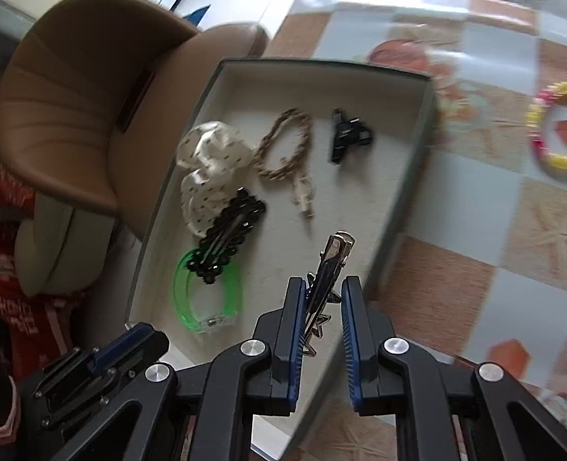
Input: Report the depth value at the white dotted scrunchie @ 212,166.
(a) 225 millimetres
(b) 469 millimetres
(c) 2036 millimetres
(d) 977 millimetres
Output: (a)
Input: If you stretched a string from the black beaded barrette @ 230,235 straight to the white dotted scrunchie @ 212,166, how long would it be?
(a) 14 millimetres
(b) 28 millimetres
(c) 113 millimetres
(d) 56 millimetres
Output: (d)
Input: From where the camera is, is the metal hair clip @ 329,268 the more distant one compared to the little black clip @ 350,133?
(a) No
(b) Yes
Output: (a)
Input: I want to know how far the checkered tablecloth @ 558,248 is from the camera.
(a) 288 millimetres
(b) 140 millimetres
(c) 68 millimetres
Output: (b)
